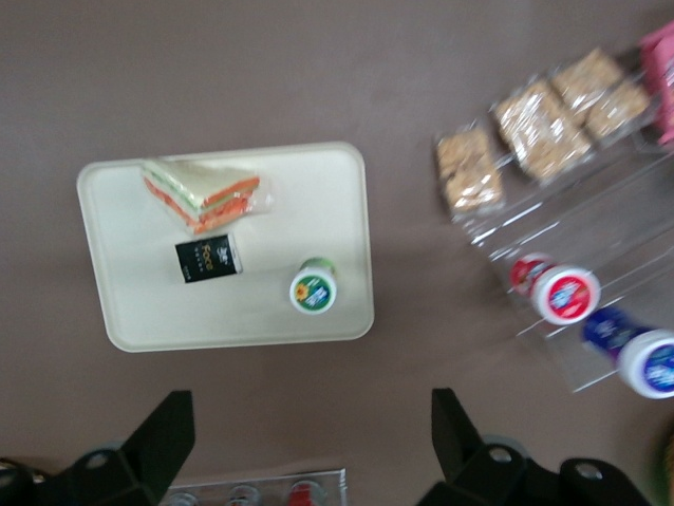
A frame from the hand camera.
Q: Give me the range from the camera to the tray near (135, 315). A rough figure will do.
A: Somewhere near 0.58 meters.
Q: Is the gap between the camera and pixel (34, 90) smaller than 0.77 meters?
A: yes
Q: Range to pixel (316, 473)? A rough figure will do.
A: I'd say 0.62 meters.
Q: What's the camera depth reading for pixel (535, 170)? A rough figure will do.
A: I'd say 0.48 meters.
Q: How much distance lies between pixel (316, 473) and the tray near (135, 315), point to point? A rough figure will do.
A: Straight line: 0.36 meters.
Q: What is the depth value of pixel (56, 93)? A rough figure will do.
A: 0.52 meters or so.
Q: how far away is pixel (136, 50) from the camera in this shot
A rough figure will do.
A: The camera is 0.51 meters from pixel (136, 50).
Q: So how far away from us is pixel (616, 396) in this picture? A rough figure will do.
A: 0.58 meters, roughly.
